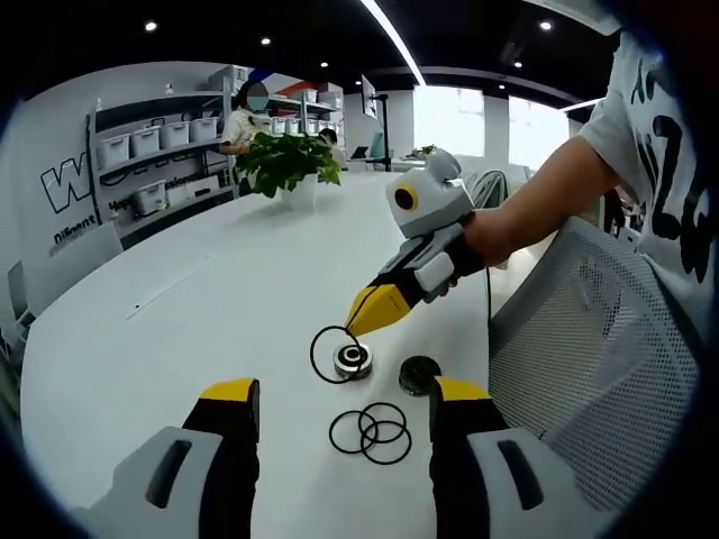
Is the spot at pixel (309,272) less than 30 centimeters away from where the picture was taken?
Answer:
No
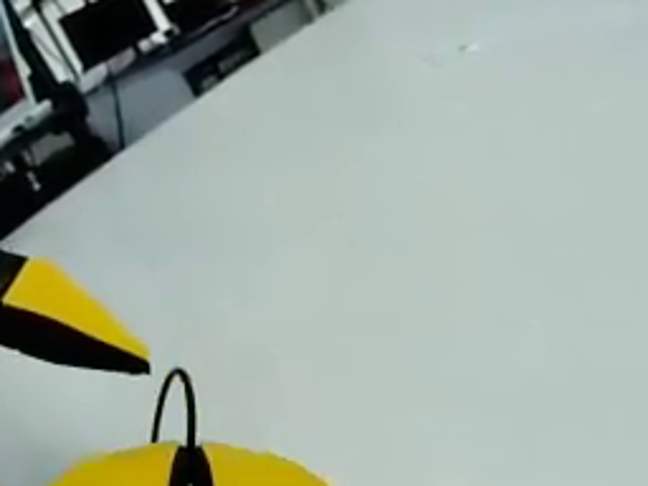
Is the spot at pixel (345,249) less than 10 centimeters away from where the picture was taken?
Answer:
No
